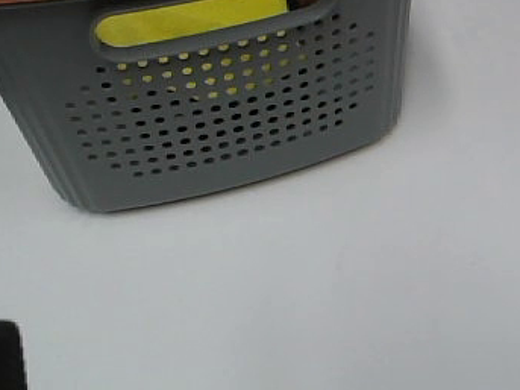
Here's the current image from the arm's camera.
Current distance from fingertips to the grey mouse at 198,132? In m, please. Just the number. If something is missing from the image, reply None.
None
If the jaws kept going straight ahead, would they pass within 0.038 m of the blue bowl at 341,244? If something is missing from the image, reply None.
None
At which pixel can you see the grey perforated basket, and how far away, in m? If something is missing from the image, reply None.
228,103, 0.41 m
